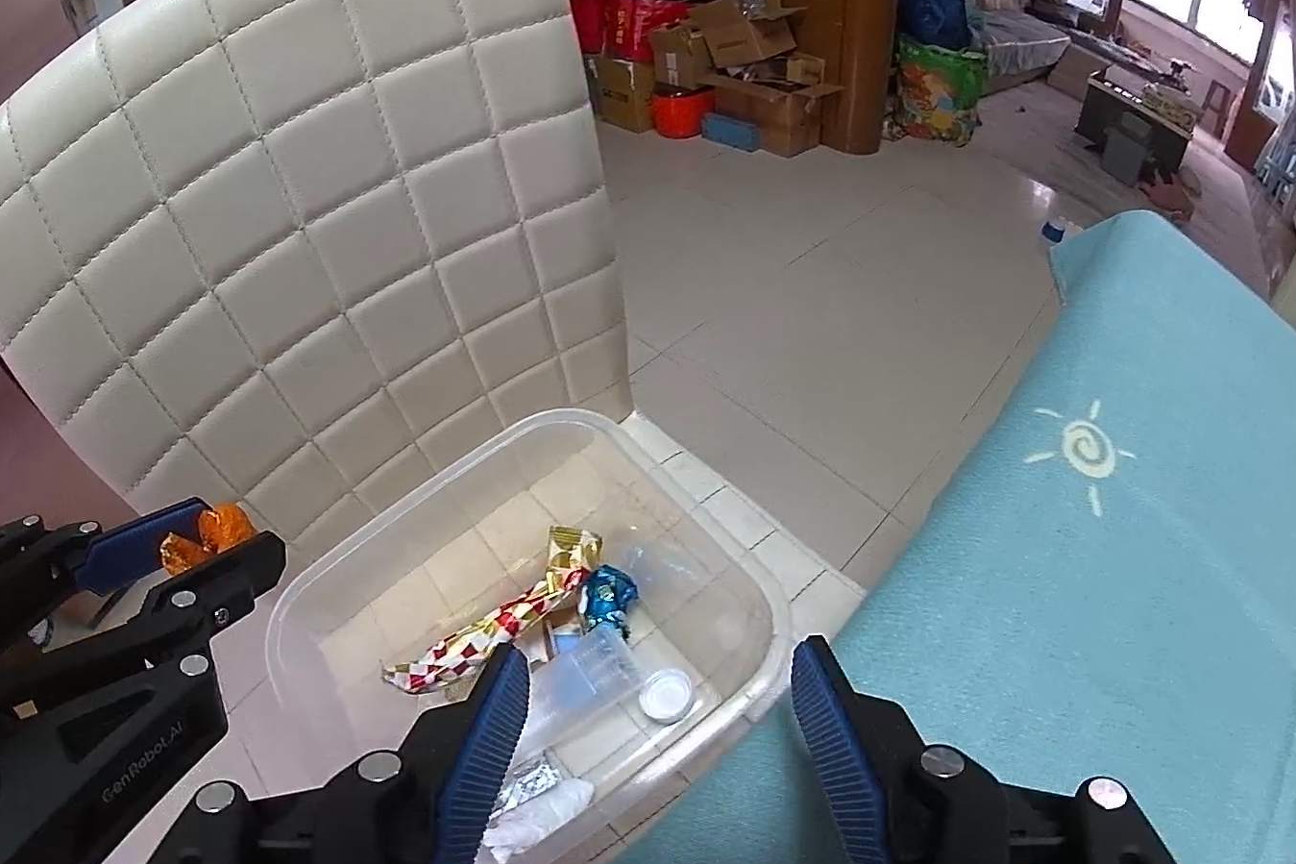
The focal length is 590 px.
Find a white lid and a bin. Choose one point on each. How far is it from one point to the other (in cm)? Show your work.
White lid: pixel (666, 694), depth: about 41.5 cm
Bin: pixel (757, 598), depth: about 30.5 cm
Offset across the image: about 10.1 cm
Depth offset = 41.5 - 30.5 = 11.0 cm
Total distance = sqrt(offset across the image^2 + depth offset^2) = sqrt(10.1^2 + 11.0^2) = 14.9 cm
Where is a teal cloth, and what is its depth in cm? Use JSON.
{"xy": [1141, 617], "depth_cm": 13.0}
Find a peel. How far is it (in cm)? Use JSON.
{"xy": [209, 535], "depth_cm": 14.6}
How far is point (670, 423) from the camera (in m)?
1.16
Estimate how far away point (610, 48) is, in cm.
171.4
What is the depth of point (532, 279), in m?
0.38
